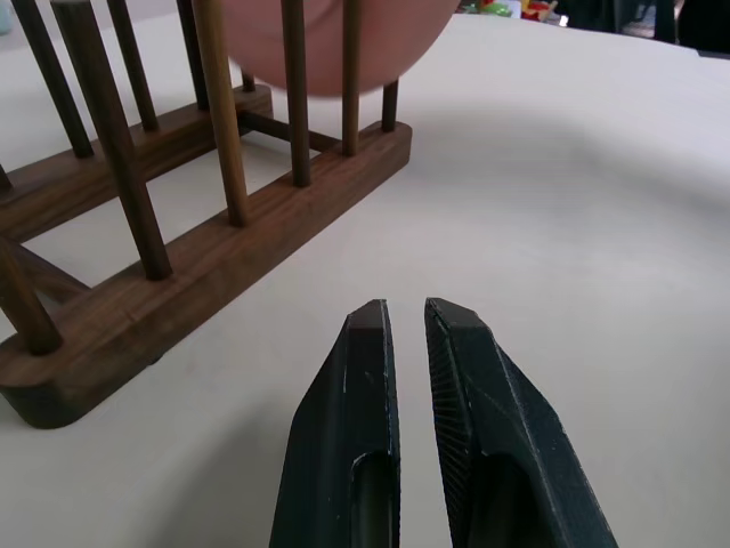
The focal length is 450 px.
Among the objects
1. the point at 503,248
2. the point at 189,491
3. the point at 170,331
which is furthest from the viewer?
the point at 503,248

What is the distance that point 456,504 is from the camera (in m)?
0.068

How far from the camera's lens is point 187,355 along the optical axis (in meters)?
0.147

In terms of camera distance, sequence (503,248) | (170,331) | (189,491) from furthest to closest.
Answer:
(503,248), (170,331), (189,491)

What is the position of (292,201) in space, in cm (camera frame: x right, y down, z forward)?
(-3.1, -3.2, 19.6)

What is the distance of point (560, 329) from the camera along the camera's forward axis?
6.35 inches

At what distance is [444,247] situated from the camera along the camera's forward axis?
0.647 feet

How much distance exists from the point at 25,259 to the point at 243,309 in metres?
0.091

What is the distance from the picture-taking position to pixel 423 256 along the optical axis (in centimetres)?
19.2

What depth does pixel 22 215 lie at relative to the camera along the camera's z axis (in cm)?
19.6

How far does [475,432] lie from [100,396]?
121 millimetres

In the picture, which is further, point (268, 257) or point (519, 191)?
point (519, 191)

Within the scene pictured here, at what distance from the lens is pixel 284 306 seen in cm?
16.7

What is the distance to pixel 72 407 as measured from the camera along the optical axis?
12.8cm

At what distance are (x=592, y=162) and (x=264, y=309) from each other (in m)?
0.214

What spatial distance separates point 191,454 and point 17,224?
0.147 metres

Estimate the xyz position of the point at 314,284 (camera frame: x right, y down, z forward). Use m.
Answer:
(-0.020, 0.003, 0.177)

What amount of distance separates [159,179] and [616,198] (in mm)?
246

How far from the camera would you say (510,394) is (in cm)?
6.7

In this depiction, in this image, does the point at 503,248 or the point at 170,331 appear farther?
the point at 503,248

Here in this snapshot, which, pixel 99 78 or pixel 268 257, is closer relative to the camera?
pixel 99 78

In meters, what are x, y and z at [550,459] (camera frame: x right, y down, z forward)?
(0.025, 0.025, 0.060)
